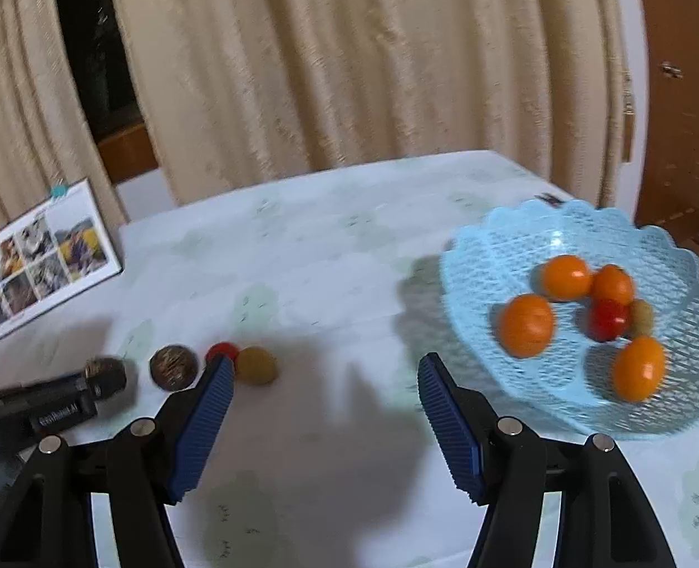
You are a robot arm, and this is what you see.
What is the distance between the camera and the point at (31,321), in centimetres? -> It's about 33.1 centimetres away.
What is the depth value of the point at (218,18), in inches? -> The point at (218,18) sits about 16.6 inches away.
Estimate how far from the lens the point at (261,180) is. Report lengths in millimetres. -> Estimated at 621 millimetres.
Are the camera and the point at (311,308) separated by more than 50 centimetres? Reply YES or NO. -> NO.
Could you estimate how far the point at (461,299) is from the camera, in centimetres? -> I'd estimate 19.8 centimetres.
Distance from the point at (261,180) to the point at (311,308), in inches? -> It's about 17.0 inches.
